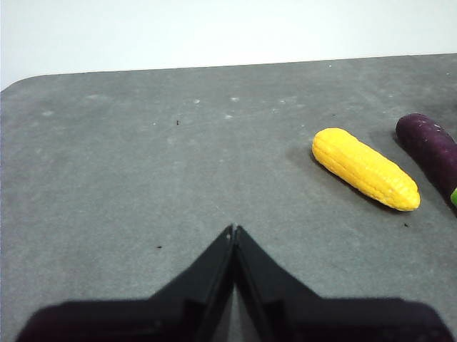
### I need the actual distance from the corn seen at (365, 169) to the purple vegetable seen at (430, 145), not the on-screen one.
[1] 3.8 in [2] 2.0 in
1

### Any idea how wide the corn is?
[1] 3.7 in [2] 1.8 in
2

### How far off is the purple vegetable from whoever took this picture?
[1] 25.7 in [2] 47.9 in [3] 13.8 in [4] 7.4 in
3

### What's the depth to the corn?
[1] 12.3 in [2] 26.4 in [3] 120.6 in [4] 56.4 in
1

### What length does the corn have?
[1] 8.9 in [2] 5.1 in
2

